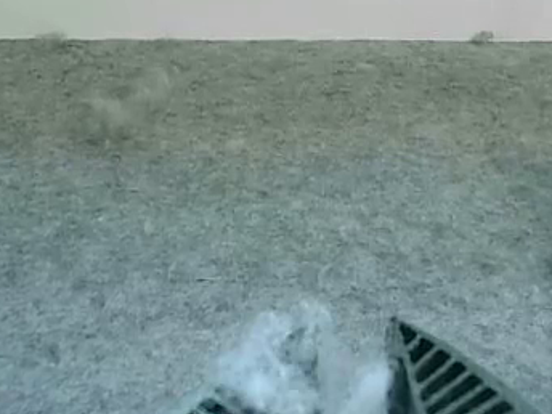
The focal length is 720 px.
**Question:** How far back from the lens is the spot at pixel (151, 358)?
**Answer:** 25.4 cm

**Question:** How far does the camera sit from the spot at pixel (344, 48)?
**Answer:** 44.1 cm

**Question:** What depth does the camera see the spot at pixel (373, 100) at?
**Answer:** 39.8 cm

**Question:** What is the Euclidean distance between the spot at pixel (344, 48) and the spot at pixel (546, 0)?
**Answer:** 13.8 cm

**Question:** which one closer to camera, the spot at pixel (55, 175) or the spot at pixel (546, 0)?
**Answer:** The spot at pixel (55, 175)

**Question:** What's the depth to the spot at pixel (77, 397)?
**Answer:** 24.2 cm

